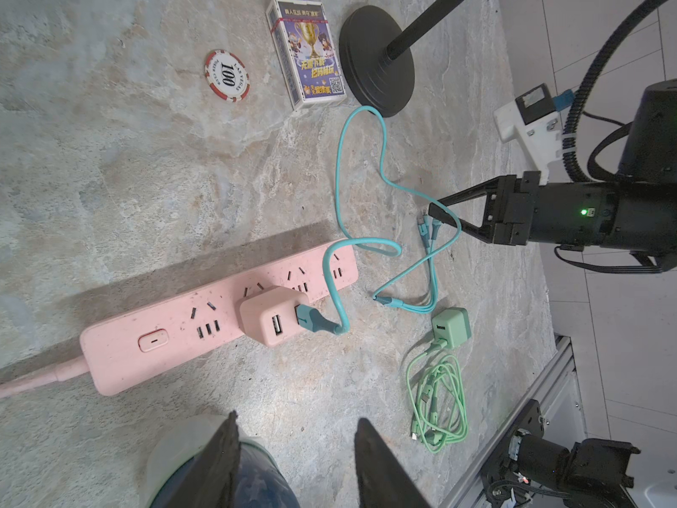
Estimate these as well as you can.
Question: For a robot that picked up the plug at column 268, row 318, which way would it carry it to reach the pink power strip, left or right in the frame?
Answer: left

Question: where is the pink power strip at column 150, row 339 relative to the poker chip at column 226, row 75 in camera left/right, up/down, forward/back terms? (Unit: centimeters) No need to be exact.
Answer: 3 to the left, 20 down, 6 back

Question: quick one: in the image, would the poker chip go down or up to get to the plug?
Answer: down

Question: Suppose the gripper extends 20 cm forward. Do the fingertips end up beyond the point level with the plug?
Answer: Yes.

